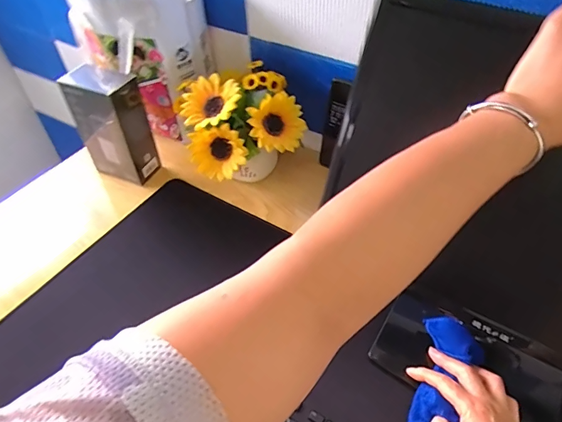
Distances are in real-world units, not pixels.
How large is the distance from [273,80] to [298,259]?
0.510 metres

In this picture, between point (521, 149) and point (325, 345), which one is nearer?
point (325, 345)

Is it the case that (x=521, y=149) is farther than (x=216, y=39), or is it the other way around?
(x=216, y=39)

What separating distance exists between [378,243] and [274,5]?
1.747 feet

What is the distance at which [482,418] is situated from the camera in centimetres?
40.6

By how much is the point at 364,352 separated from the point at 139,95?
527 millimetres

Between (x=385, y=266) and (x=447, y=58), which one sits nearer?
(x=385, y=266)

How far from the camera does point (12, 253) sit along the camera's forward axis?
778 mm

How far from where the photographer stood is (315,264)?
22.1 cm

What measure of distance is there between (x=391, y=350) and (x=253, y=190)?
0.378 metres

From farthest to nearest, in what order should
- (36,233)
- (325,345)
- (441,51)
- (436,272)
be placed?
1. (36,233)
2. (436,272)
3. (441,51)
4. (325,345)

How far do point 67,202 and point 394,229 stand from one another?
765mm

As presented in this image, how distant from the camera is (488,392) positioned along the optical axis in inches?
17.41

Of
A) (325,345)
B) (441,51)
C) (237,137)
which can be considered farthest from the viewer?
(237,137)

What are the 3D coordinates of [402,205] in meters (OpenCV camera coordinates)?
(0.072, -0.004, 0.242)

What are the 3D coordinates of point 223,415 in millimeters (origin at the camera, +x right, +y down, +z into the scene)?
(-26, 92, 189)

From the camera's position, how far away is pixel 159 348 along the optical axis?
19.3cm

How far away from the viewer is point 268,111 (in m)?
0.627

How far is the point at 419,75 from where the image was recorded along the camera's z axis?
542 mm

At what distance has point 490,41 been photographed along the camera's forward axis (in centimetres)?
53.4

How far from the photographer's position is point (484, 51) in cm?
54.0

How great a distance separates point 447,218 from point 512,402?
31.2cm

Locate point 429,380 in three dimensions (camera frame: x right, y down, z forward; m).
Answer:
(0.166, 0.189, 0.459)
